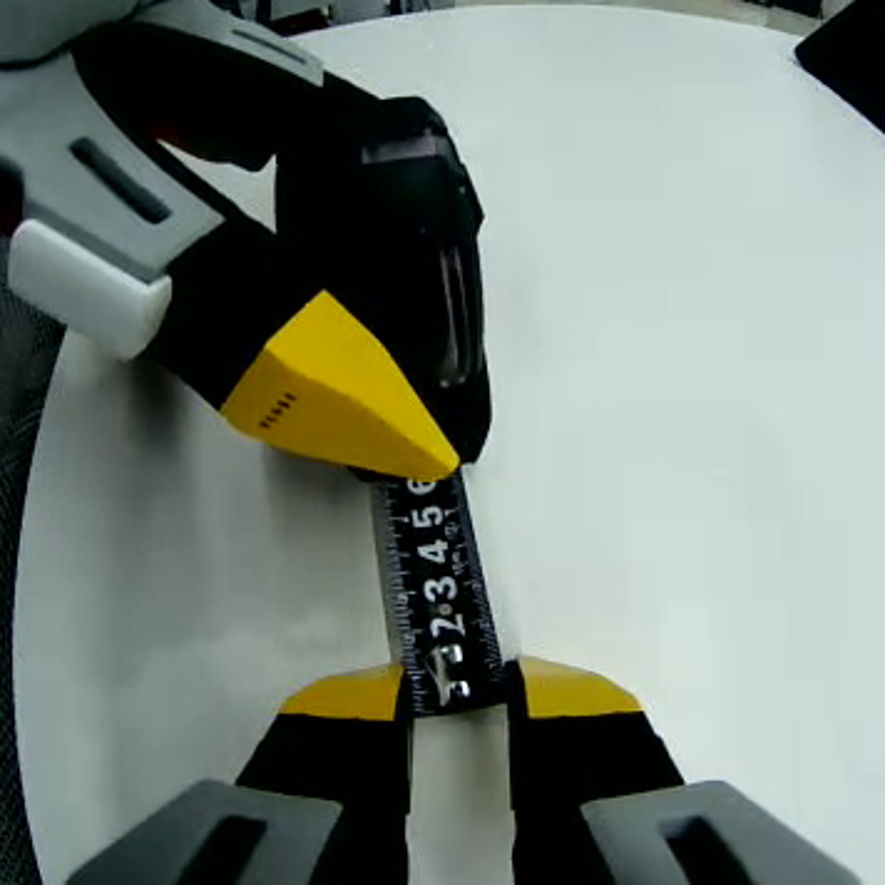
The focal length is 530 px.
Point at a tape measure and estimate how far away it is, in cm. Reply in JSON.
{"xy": [433, 582], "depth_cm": 12.4}
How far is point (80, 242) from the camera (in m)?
0.069
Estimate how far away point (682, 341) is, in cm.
17.1
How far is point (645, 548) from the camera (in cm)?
13.6
